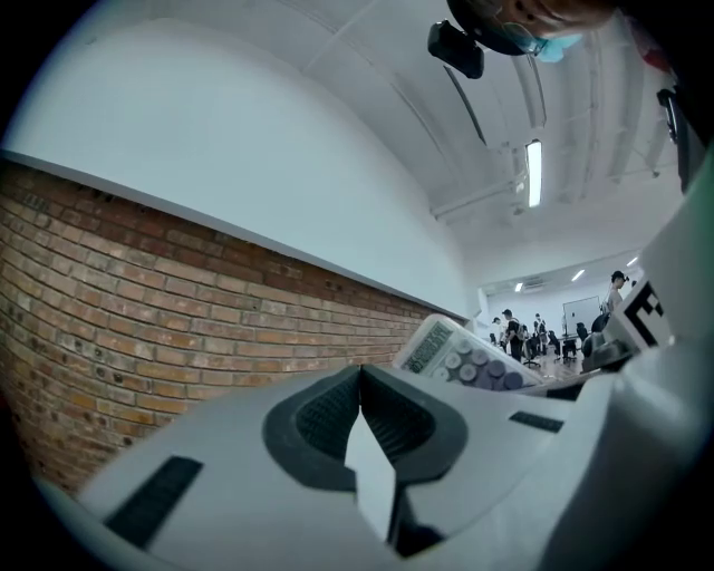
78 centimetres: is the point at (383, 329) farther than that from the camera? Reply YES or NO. YES
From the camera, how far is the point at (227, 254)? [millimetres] Maybe 543 millimetres.
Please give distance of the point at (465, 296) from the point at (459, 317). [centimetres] I get 66.8 centimetres.
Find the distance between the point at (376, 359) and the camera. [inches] Around 39.8 inches.
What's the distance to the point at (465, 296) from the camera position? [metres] Approximately 2.823 metres.
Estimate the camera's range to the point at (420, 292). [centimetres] I'd say 132.1 centimetres.
